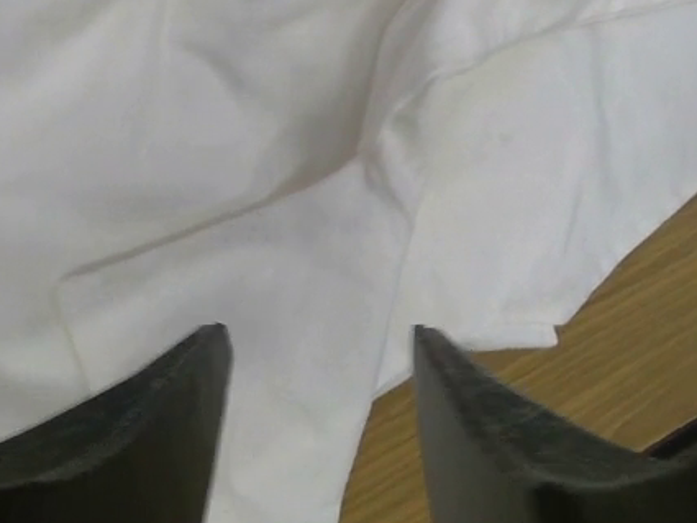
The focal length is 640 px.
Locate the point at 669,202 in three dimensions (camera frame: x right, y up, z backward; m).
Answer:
(0.139, 0.026, -0.277)

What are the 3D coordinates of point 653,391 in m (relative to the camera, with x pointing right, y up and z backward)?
(0.157, -0.066, -0.328)

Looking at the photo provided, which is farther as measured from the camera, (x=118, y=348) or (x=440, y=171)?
(x=440, y=171)

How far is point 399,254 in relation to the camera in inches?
7.91

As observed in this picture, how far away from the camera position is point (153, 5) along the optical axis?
0.573 feet

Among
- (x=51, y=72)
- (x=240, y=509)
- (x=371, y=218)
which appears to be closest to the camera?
(x=51, y=72)

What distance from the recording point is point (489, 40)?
18.9 centimetres

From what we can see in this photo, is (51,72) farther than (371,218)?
No

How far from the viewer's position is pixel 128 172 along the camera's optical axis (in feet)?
0.620

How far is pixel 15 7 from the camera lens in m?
0.162

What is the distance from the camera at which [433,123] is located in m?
0.224

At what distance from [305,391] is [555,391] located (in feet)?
0.452

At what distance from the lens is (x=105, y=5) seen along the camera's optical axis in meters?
0.170

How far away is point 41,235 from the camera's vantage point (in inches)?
7.31

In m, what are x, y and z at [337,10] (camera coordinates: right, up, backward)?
(-0.004, 0.077, -0.196)

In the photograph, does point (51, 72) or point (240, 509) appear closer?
point (51, 72)

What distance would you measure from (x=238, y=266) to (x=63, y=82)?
0.236 feet

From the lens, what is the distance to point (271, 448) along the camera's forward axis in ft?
0.736

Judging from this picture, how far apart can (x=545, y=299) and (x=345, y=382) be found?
0.090m

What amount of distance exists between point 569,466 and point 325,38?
0.530 ft

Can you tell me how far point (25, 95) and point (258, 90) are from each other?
0.065 m

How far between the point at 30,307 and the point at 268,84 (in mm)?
99

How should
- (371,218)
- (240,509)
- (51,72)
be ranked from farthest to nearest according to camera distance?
(240,509) → (371,218) → (51,72)
